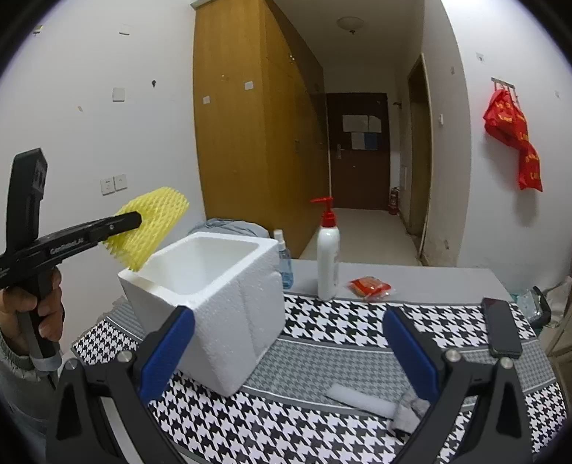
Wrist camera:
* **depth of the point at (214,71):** 129.4 cm
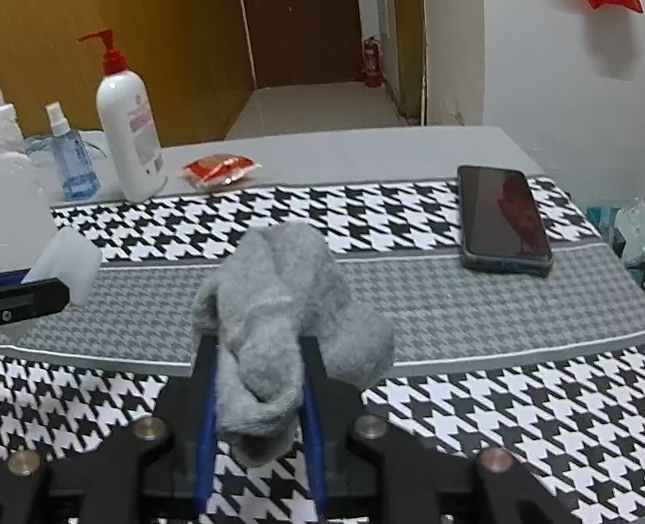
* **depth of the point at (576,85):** 114.9 cm
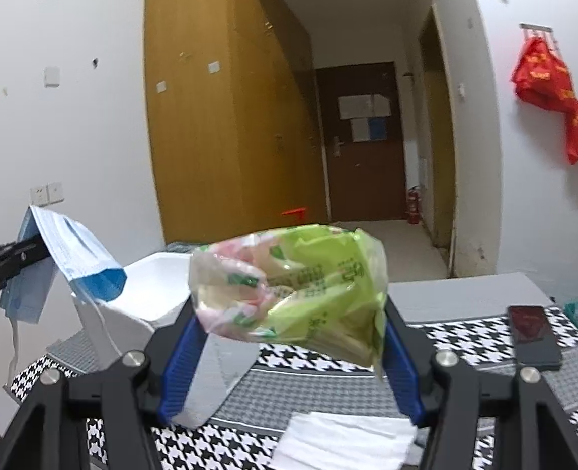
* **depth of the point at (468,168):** 161.2 cm
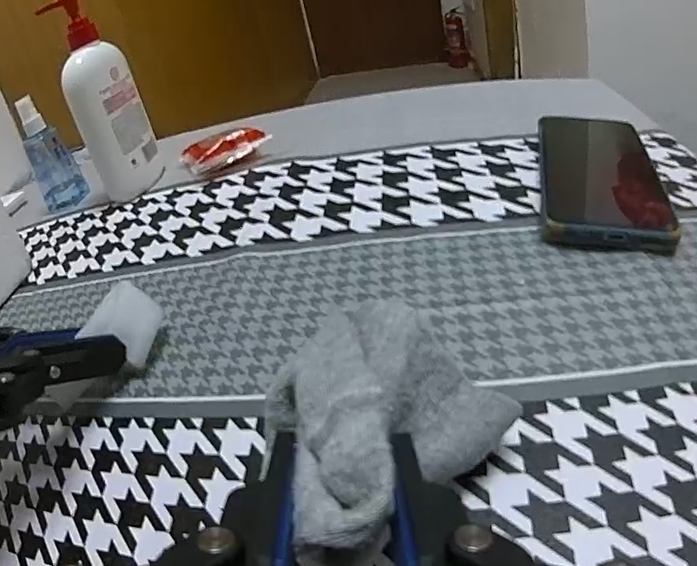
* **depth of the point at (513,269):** 22.4 cm
